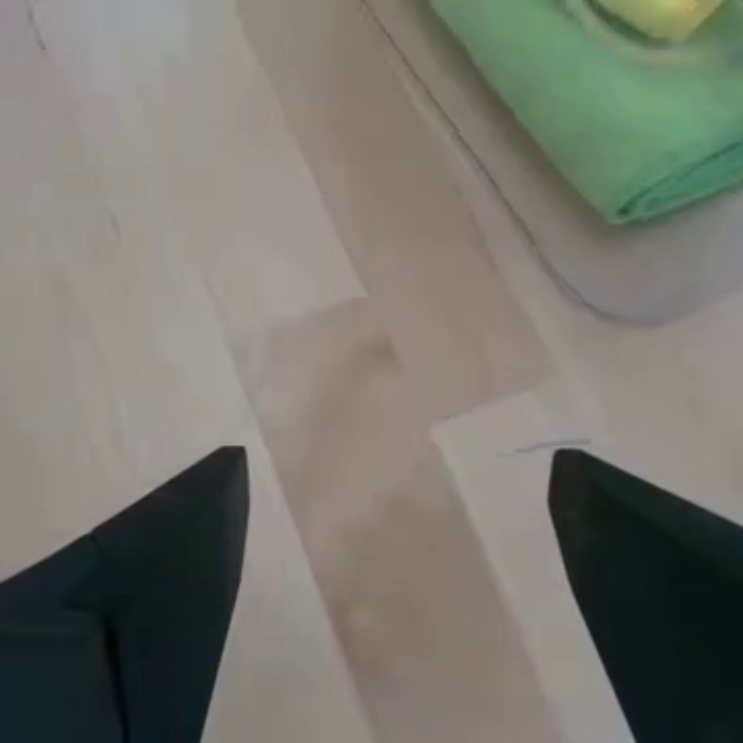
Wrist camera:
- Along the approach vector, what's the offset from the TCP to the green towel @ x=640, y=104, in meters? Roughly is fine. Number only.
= 0.14
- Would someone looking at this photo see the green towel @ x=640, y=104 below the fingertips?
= nope
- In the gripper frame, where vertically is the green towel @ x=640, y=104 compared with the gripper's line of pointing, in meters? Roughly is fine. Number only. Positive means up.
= 0.06
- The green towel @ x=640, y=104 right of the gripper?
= yep
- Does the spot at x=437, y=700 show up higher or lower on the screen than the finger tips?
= lower
